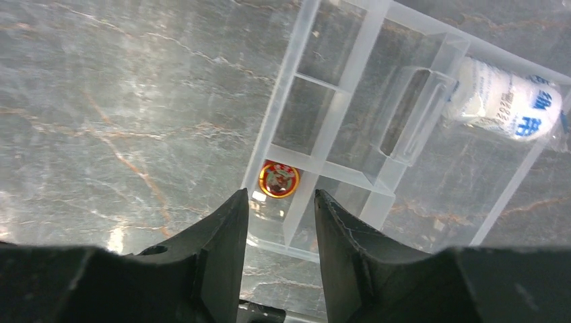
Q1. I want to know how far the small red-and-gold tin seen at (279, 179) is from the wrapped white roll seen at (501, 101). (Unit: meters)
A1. 0.125 meters

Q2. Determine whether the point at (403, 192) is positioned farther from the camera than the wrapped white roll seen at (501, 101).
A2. yep

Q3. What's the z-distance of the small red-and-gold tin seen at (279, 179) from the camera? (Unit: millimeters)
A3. 181 millimeters

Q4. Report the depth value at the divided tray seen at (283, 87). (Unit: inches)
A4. 6.6 inches

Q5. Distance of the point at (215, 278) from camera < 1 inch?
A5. nope

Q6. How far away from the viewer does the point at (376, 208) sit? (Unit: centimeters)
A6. 19.9 centimeters

